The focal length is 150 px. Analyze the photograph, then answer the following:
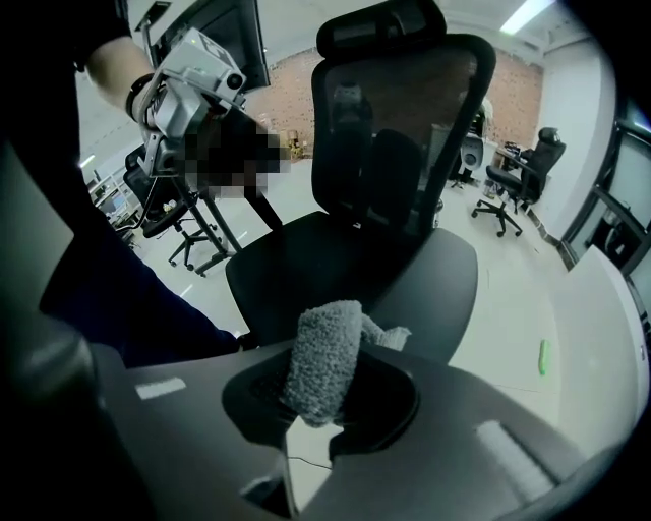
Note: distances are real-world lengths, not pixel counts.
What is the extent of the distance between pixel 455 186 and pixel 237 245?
9.413 ft

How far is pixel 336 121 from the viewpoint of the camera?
14.50 inches

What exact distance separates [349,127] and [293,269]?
1.457 ft

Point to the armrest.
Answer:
[432,295]

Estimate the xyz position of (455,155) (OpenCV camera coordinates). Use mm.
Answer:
(249, -206, 212)

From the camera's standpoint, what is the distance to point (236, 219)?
1.721 meters

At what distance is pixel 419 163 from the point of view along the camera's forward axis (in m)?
0.271

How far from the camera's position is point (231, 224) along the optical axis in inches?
64.80

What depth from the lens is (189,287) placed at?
3.442ft

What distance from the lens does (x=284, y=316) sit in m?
0.362

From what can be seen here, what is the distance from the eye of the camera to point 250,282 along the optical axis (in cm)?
43.6

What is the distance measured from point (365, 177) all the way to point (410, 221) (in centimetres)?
17.3

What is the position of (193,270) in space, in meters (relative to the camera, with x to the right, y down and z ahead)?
(-1.260, 0.092, 1.180)

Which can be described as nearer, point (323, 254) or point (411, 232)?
point (411, 232)

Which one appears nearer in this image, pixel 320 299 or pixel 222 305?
pixel 320 299

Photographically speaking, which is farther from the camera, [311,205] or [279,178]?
[279,178]

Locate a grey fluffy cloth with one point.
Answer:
(323, 358)

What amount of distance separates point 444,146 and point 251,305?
23.22 inches

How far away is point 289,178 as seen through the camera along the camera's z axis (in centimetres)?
248.5
